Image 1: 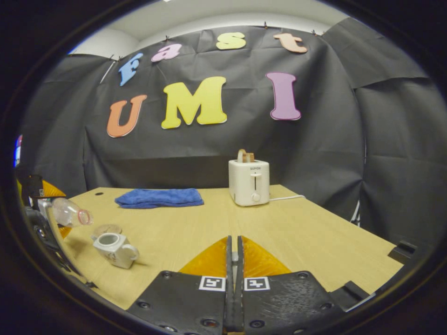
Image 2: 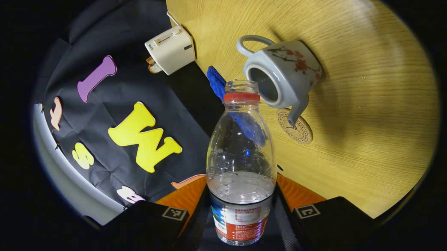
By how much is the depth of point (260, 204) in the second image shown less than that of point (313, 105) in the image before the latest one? 50.8 centimetres
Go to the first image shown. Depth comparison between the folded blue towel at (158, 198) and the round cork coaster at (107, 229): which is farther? The folded blue towel
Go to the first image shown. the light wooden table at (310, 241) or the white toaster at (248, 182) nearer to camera The light wooden table
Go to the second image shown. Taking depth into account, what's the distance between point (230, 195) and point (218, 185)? 1.3 centimetres
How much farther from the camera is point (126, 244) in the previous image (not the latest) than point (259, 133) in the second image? 7.1 centimetres
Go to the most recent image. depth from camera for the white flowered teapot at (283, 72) 7.8 centimetres
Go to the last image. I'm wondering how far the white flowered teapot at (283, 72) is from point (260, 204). 11.5 centimetres
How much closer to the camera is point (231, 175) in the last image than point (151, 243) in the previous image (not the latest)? 16.4 centimetres
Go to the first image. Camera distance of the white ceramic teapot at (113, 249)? 14.0 centimetres
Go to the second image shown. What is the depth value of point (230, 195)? 8.9 centimetres
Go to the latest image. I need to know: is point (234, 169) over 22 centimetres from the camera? No
